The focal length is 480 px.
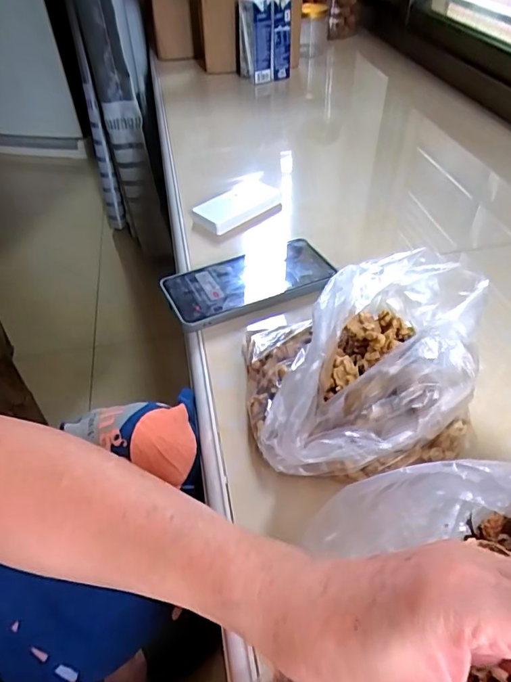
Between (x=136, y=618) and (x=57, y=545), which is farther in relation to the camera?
(x=136, y=618)

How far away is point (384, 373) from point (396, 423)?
0.04 m

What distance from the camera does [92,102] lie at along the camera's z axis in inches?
41.11

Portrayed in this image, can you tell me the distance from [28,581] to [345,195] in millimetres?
1370

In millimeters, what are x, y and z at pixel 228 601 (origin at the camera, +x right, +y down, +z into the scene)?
(-11, 108, 198)

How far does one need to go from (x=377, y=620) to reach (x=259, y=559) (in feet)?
0.19

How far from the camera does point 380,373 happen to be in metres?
0.31

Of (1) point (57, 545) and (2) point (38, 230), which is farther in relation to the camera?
(2) point (38, 230)

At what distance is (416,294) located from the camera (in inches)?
14.61

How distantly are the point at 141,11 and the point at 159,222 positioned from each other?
0.42 metres

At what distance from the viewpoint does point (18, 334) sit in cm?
158.3

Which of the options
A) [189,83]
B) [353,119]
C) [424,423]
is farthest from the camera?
[353,119]

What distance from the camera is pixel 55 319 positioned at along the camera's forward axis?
1.57 meters

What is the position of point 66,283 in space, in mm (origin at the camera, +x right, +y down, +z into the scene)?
(-619, -187, 1561)

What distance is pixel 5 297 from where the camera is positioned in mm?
1560

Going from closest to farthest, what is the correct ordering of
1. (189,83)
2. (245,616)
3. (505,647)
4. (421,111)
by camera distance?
(505,647) → (245,616) → (189,83) → (421,111)

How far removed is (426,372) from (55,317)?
1.48m

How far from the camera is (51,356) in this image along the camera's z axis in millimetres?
1584

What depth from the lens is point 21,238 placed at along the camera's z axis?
1572mm

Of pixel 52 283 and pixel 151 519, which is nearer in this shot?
pixel 151 519

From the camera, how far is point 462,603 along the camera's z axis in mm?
151

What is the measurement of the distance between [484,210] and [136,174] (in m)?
0.75

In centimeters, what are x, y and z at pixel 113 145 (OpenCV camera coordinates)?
(-30.1, -41.4, 101.3)
